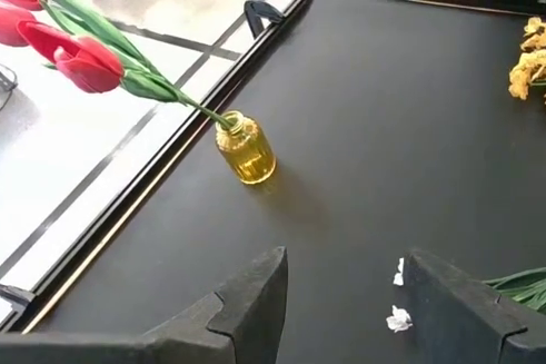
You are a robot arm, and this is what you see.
> If the gripper moved a little to the left in this view, would it get closer to the vase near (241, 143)?
Yes
> Sweeping right in the camera image, does the gripper travel toward or away from the vase?
Away from
